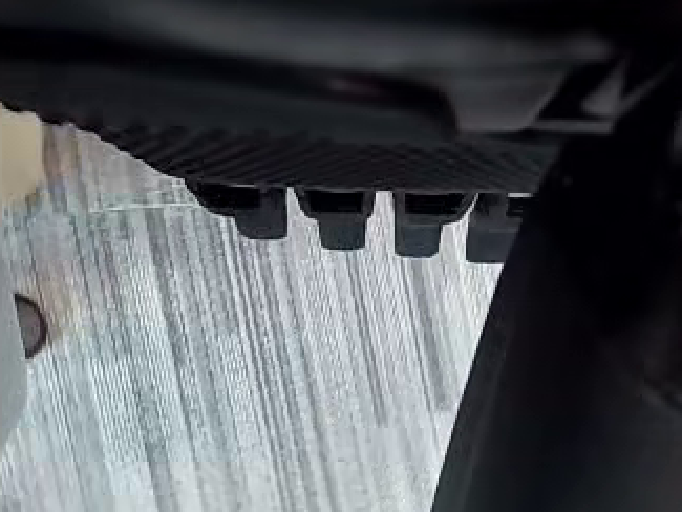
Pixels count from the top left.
**Question:** Let me know the depth of point (124,326). Tell me briefly.
**Answer:** It's 23.3 in away.

**Question:** Which one's nearer, point (246,257) or point (485,508)? Tell me briefly.
**Answer:** Point (485,508), by the look of it.

**Question:** Which lies at the greater depth: point (189,481) or point (19,95)? Tell me briefly.
**Answer:** Point (189,481) is the farther one.

**Question:** Estimate the camera's range to point (147,410). Tell me briefly.
**Answer:** 23.2 in from the camera.

